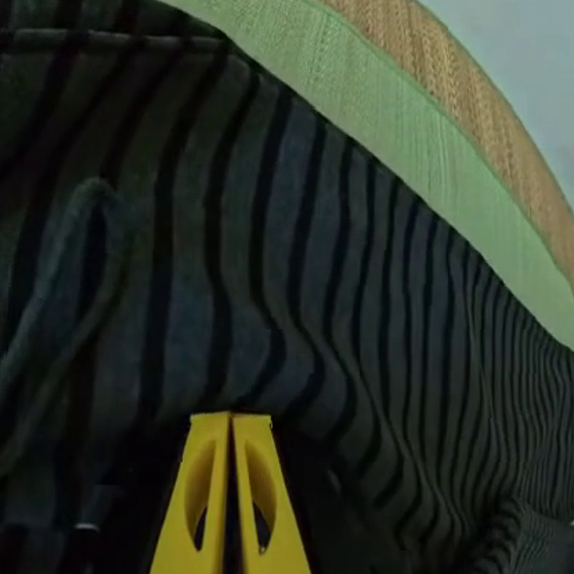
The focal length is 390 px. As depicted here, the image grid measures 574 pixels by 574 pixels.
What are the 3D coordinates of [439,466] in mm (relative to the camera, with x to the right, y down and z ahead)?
(109, 115, 239)

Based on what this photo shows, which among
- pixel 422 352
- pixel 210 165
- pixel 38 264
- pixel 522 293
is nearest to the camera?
pixel 38 264

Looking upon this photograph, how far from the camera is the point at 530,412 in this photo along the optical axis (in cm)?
38.5

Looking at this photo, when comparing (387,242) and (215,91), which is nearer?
(215,91)

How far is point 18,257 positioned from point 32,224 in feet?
0.04

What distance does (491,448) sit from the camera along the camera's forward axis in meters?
0.30

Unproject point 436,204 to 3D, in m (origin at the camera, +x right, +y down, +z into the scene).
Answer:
(0.130, -0.078, 0.341)

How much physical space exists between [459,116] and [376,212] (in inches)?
11.35

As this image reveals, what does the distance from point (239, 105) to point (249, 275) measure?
0.303 ft

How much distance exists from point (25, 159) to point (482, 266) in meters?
0.35

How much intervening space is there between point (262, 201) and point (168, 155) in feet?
0.17

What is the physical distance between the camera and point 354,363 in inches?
8.06

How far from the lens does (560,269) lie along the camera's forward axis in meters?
0.61

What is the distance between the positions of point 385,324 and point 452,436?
10.7cm

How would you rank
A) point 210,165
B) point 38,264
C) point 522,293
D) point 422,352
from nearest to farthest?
point 38,264 → point 210,165 → point 422,352 → point 522,293

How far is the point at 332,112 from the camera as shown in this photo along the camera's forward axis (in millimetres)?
279

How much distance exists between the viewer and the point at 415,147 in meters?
0.34

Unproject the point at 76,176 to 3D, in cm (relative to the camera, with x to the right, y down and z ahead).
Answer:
(-7.7, -4.8, 13.9)

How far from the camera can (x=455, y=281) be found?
1.008 feet

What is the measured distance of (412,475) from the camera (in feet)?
0.68

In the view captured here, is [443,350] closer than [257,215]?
No

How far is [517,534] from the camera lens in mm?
256

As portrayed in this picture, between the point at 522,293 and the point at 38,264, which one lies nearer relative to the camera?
the point at 38,264
